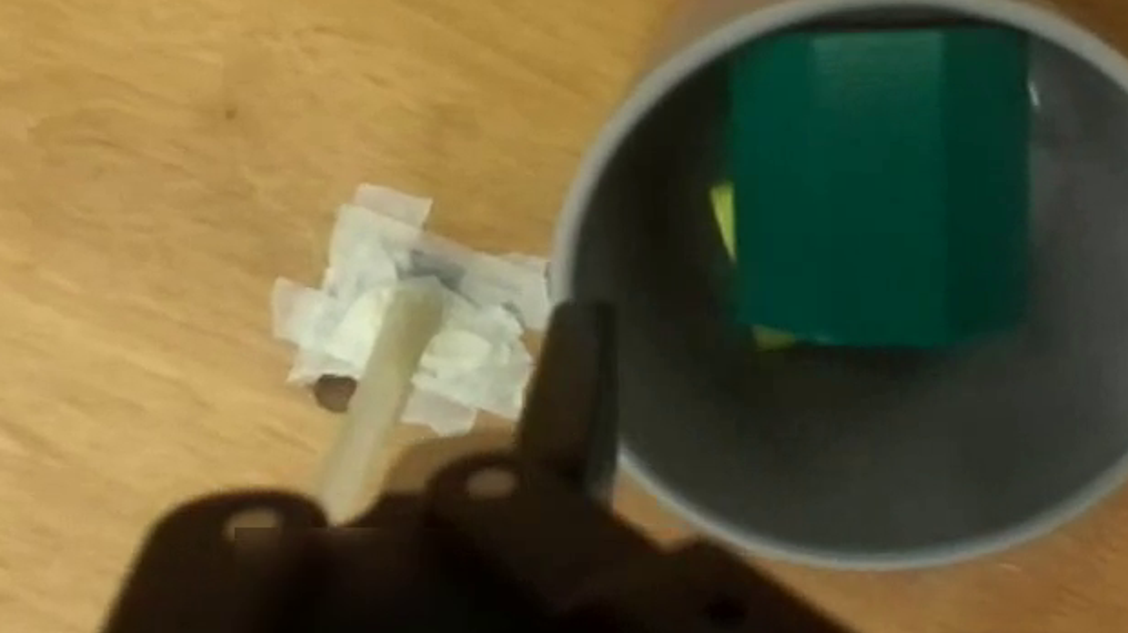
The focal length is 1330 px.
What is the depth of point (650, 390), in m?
0.187
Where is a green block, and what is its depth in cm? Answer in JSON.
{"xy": [870, 190], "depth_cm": 17.1}
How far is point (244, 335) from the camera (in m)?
0.245
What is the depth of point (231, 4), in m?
0.217
